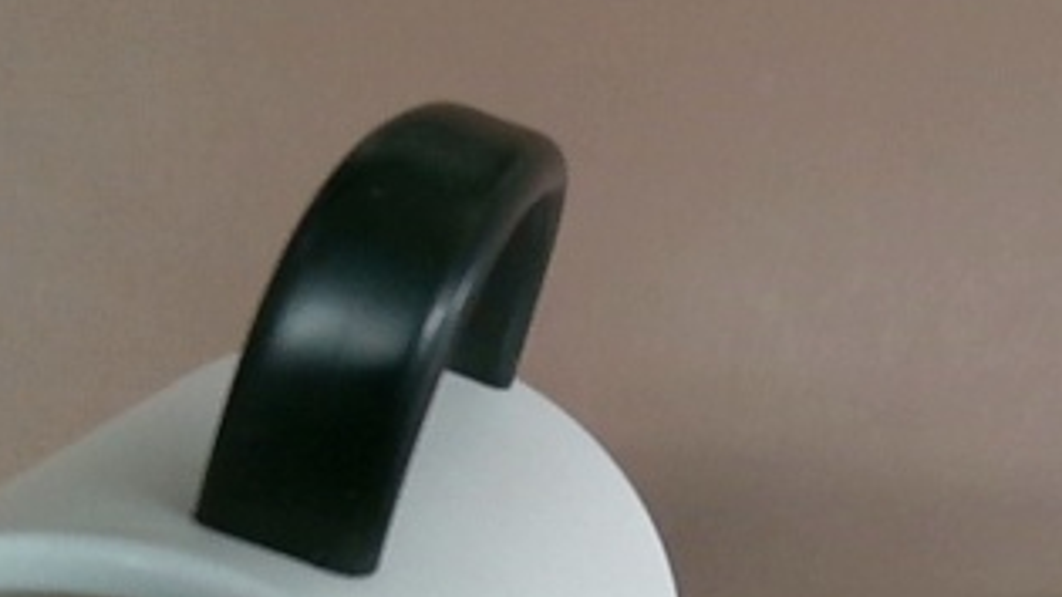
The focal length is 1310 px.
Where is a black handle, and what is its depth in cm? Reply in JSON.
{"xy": [386, 335], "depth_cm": 10.1}
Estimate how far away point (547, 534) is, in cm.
13.9
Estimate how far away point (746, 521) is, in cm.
46.2
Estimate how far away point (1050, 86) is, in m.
0.519
